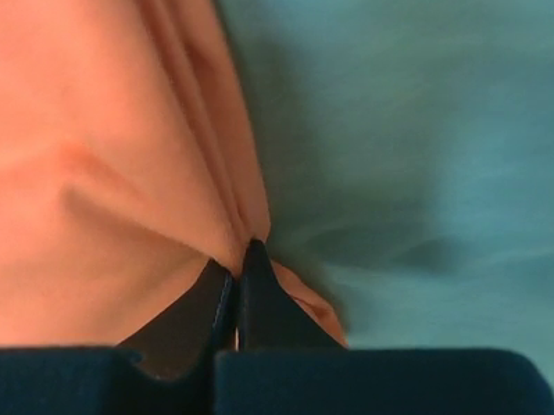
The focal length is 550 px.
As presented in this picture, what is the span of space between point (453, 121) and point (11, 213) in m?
0.129

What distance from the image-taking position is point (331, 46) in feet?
0.430

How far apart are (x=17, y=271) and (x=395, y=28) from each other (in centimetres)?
13.4

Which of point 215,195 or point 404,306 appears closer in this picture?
point 215,195

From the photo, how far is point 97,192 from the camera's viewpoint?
153 mm

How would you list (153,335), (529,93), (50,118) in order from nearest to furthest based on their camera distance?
1. (153,335)
2. (529,93)
3. (50,118)

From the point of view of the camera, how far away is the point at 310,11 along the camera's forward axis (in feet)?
0.421

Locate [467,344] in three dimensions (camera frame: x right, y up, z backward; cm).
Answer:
(5.5, -3.9, -16.0)

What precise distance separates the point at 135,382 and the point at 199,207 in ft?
0.322

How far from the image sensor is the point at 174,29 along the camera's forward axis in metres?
0.130

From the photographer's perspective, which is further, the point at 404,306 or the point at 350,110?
the point at 404,306

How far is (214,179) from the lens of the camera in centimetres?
13.9

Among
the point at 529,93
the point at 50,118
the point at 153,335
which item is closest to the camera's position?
the point at 153,335

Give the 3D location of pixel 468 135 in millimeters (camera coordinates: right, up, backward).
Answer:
(46, 18, -134)

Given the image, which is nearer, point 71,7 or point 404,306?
point 71,7

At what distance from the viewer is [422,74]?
0.129 meters

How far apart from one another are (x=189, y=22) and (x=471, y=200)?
0.273 ft

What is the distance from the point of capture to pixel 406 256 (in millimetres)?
152

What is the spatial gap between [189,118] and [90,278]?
0.064 meters

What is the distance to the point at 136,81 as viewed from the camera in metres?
0.131

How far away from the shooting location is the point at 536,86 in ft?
0.410

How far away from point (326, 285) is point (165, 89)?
7.3 cm

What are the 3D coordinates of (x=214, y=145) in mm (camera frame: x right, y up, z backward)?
(-16, 16, -137)
